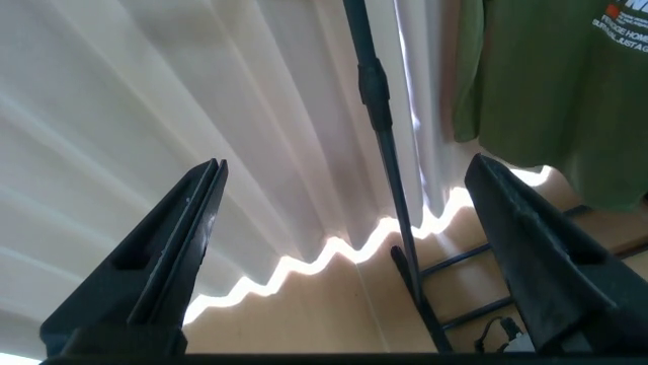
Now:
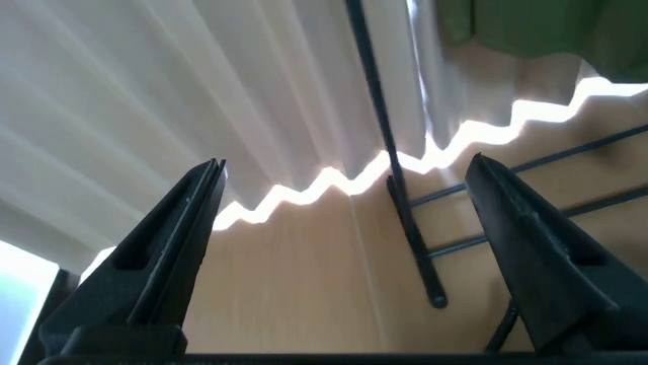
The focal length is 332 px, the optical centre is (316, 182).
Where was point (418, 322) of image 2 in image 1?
out of view
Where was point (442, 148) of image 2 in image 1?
[438, 216]
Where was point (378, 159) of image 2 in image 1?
[380, 227]
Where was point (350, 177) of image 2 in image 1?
[356, 248]
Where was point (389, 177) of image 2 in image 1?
[395, 247]
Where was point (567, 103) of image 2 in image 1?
[538, 172]
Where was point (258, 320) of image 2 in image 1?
out of view
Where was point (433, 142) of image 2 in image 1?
[430, 212]
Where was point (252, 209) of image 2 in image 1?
[263, 284]
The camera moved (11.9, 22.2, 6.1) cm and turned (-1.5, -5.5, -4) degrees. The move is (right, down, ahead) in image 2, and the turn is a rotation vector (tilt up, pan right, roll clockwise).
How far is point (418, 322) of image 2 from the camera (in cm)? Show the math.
Match in image 1: out of view, so can't triangulate
Depth ≈ 78.7 cm
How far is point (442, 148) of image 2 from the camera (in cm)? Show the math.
Match in image 1: (438, 216)
Lens distortion: small
Without the rotation = (438, 216) rotated by (1.5, 5.5, 4) degrees = (473, 218)
Shift in y = 218 - 148 = 70 px
Pixels from centre = 218 - 182 = 36 px
Depth = (focal length × move down - pixels from centre × move ahead) / shift = (332 × 22.2 - 36 × 6.1) / 70 = (7370.4 - 219.6) / 70 = 7150.8 / 70 = 102.2 cm
